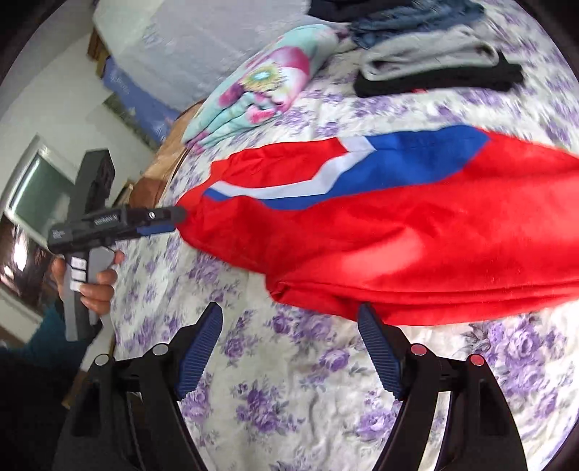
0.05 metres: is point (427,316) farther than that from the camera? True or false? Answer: True
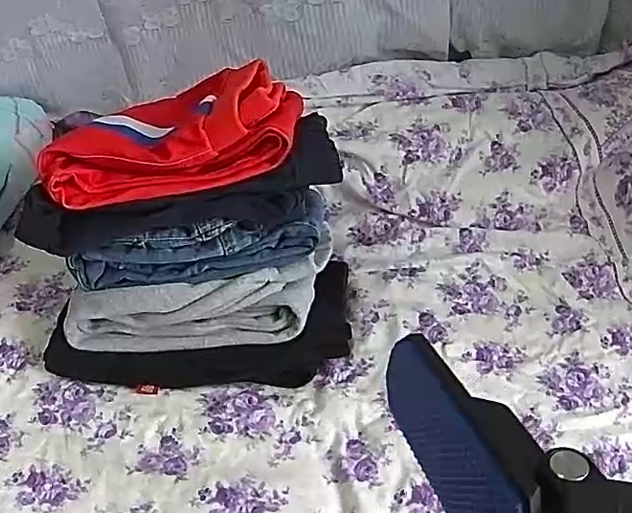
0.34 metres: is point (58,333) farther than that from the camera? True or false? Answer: True
